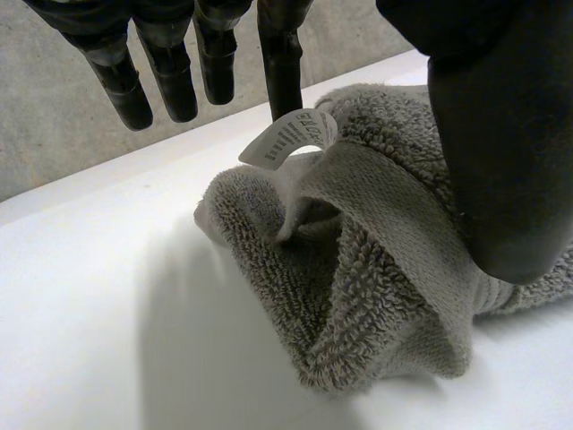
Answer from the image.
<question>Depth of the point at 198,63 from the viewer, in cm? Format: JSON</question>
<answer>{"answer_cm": 55.6}</answer>
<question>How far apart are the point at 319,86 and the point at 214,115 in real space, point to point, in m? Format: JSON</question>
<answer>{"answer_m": 0.191}</answer>
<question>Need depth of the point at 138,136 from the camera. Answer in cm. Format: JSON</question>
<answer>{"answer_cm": 56.6}</answer>
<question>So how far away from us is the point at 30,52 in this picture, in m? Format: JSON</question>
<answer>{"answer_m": 0.477}</answer>
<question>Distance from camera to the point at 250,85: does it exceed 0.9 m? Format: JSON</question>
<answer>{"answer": false}</answer>
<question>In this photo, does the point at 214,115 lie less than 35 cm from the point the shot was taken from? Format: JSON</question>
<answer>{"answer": false}</answer>
